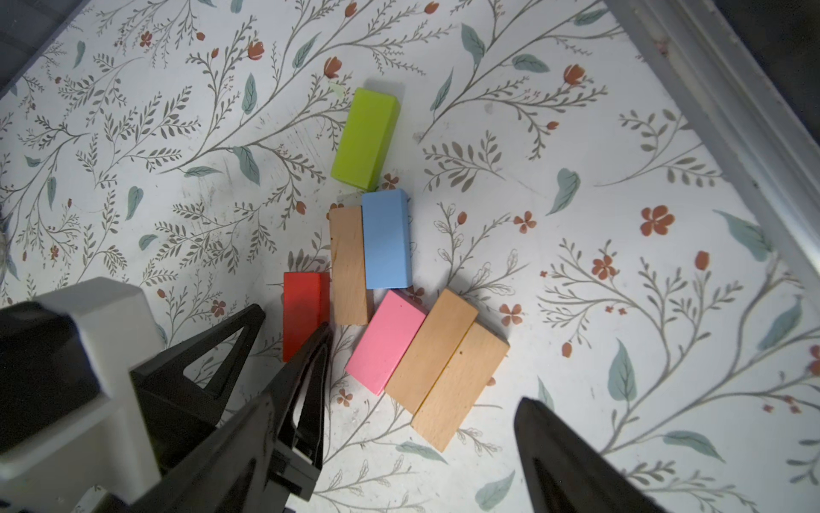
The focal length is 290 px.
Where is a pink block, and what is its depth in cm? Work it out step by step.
Pixel: (397, 321)
Edge pixels: (361, 383), (409, 300)
Apparent size = √((409 − 361)² + (383 − 300)²) = 96 px
True size ≈ 6.1 cm
Distance from the camera = focal length × true size / apparent size = 290 × 6.1 / 96 = 18.4 cm
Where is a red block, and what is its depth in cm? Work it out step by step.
Pixel: (306, 308)
Edge pixels: (283, 316), (329, 317)
Apparent size = √((329 − 283)² + (317 − 316)²) = 46 px
True size ≈ 3.2 cm
Distance from the camera = focal length × true size / apparent size = 290 × 3.2 / 46 = 20.2 cm
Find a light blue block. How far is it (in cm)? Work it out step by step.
Pixel: (385, 219)
Edge pixels: (364, 240), (409, 238)
Apparent size = √((409 − 364)² + (240 − 238)²) = 45 px
True size ≈ 3.1 cm
Distance from the camera = focal length × true size / apparent size = 290 × 3.1 / 45 = 20.0 cm
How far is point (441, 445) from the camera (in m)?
0.18
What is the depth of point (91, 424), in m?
0.10
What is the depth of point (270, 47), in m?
0.23
